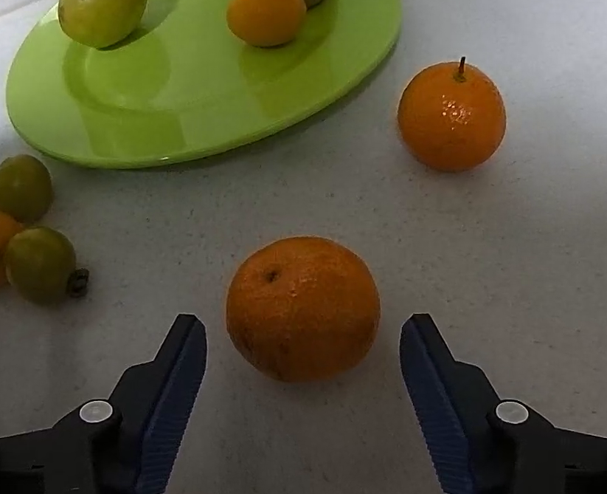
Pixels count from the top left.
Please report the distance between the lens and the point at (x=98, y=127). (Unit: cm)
17.9 centimetres

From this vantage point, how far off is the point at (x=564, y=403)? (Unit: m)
0.123 metres

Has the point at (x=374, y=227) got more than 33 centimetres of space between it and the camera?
no

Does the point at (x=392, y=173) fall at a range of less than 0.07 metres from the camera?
no

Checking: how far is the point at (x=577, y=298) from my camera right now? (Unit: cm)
14.0 centimetres

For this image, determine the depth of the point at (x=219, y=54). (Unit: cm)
21.0 centimetres

